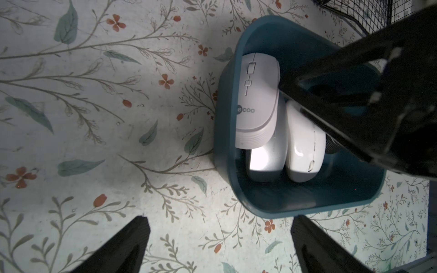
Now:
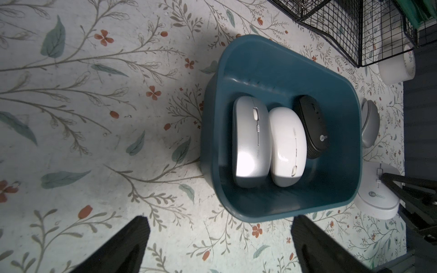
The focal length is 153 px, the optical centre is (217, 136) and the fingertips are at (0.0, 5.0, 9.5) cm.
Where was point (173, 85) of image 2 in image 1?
[186, 73]
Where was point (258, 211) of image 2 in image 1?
[272, 207]
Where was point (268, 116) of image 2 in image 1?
[285, 107]
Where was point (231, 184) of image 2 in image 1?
[245, 178]
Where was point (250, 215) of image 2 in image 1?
[264, 210]
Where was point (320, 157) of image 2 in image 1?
[338, 153]
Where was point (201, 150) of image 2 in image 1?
[214, 142]
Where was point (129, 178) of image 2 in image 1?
[142, 169]
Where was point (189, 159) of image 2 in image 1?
[201, 151]
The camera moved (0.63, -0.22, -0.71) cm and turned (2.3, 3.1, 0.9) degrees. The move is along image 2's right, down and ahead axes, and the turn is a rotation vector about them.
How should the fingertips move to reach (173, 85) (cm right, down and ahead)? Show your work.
Same point in image 1: (186, 73)
Lens distortion: small
With the camera's turn undone = (186, 73) rotated by (-2.3, -3.1, -0.9) degrees = (177, 80)
Parallax in y = 80 − 85 = -5 px, too small to triangulate
Depth by eye ≈ 17.3 cm
Right of the camera ≈ -5.0 cm
Down from the camera ≈ -5.4 cm
From the fingertips = (right, down, depth) − fingertips = (-5.0, -5.4, 17.3) − (0.0, 5.0, 9.5) = (-5.0, -10.4, 7.8) cm
Between the fingers? no
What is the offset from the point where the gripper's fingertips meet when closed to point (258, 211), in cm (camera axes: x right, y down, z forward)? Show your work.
Same point in image 1: (272, 207)
Lens distortion: small
With the camera's turn undone = (272, 207) rotated by (-2.3, -3.1, -0.9) degrees = (265, 212)
Parallax in x = 265 − 258 = 7 px, too small to triangulate
Depth by eye ≈ 14.7 cm
Right of the camera ≈ 3.9 cm
Down from the camera ≈ 6.8 cm
From the fingertips = (right, down, depth) − fingertips = (3.9, 6.8, 14.7) − (0.0, 5.0, 9.5) = (3.9, 1.8, 5.2) cm
Between the fingers? no
